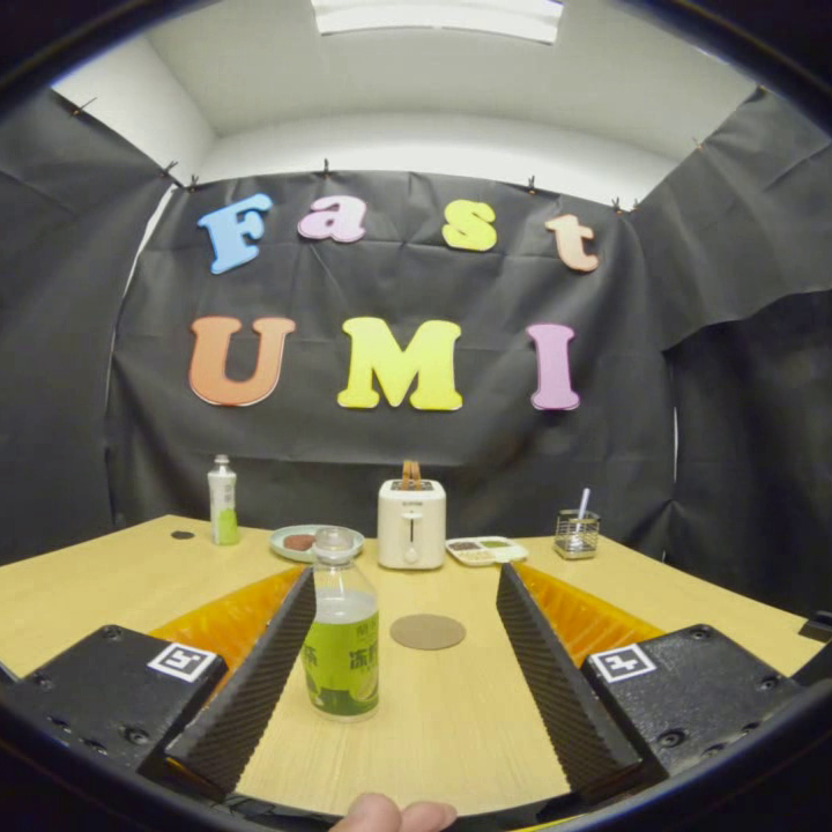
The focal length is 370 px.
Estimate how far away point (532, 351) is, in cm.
101.7
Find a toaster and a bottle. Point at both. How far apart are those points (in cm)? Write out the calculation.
Toaster: pixel (411, 524), depth ≈ 62.3 cm
Bottle: pixel (342, 629), depth ≈ 18.7 cm
Gap in the image plane ≈ 7.0 cm
Depth gap = 62.3 - 18.7 = 43.6 cm
Total distance = sqrt(gap in the image plane^2 + depth gap^2) = sqrt(7.0^2 + 43.6^2) = 44.2 cm
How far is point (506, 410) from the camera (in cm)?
98.7
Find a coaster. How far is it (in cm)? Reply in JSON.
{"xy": [428, 631], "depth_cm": 38.5}
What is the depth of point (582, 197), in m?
1.112
